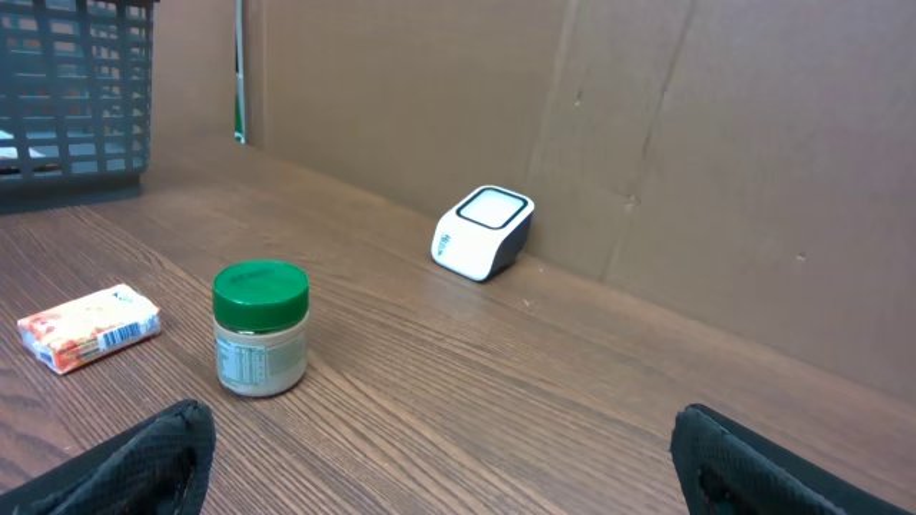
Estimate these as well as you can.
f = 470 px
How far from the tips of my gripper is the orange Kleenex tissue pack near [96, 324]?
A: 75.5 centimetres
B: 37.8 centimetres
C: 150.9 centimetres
B
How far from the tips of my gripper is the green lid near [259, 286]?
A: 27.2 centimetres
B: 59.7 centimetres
A
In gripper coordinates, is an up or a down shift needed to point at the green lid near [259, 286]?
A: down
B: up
A
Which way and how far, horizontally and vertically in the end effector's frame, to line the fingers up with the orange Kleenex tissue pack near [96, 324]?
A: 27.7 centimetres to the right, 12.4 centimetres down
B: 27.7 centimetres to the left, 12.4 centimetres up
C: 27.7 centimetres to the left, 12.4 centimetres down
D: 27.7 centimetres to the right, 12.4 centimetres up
C
